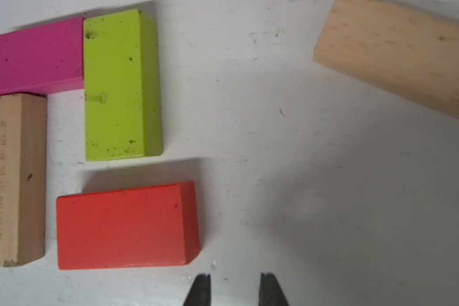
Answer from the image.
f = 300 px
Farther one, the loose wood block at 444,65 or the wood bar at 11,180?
For the loose wood block at 444,65 versus the wood bar at 11,180, the deeper object is the wood bar.
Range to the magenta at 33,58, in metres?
The magenta at 33,58 has a depth from the camera of 0.142 metres.
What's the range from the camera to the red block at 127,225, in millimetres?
The camera is separated from the red block at 127,225 by 122 millimetres.
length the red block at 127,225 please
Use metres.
The longest visible dimension of the red block at 127,225 is 0.063 metres.
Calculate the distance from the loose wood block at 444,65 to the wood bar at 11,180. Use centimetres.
The estimated distance from the wood bar at 11,180 to the loose wood block at 444,65 is 18.4 centimetres.
